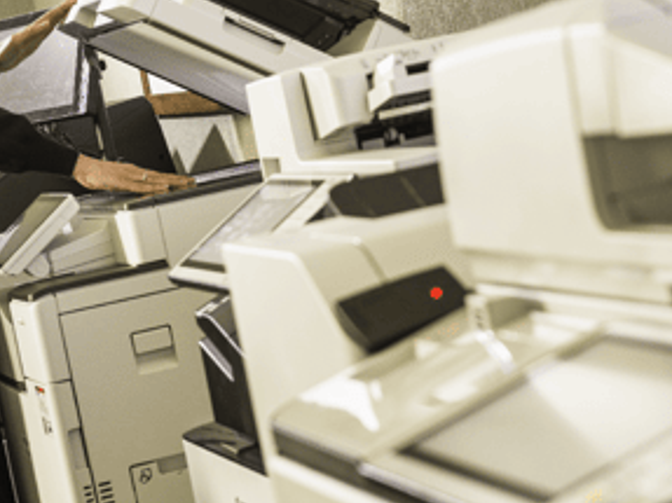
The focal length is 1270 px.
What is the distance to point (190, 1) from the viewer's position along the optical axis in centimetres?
187

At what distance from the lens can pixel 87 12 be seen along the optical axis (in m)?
1.93

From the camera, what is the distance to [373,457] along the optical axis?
0.90m

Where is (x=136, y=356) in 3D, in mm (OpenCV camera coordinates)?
(-310, 164, 1984)

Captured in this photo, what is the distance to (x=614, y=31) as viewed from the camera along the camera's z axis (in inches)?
33.2

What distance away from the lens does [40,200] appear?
2.20 metres

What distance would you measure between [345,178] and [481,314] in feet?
1.39

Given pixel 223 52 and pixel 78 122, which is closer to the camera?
pixel 223 52

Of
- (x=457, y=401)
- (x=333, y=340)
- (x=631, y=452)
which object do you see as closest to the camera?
(x=631, y=452)

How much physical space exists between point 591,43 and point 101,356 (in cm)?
126

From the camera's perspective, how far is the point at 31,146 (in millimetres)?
1957

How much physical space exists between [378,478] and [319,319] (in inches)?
13.8

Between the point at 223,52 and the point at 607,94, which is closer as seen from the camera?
the point at 607,94

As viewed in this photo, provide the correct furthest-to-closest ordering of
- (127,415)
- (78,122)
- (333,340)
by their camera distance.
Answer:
1. (78,122)
2. (127,415)
3. (333,340)

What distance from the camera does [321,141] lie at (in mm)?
1606

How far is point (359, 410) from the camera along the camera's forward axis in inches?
40.2

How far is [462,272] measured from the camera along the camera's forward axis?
1.24m

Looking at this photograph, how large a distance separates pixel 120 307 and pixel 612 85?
4.09 ft

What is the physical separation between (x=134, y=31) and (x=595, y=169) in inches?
46.0

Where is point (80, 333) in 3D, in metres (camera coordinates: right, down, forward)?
(-0.39, 0.12, 1.94)

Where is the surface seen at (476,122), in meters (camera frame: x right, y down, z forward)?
(0.11, -0.10, 1.02)

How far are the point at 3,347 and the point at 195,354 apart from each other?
39 centimetres

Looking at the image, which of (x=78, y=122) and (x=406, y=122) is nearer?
(x=406, y=122)
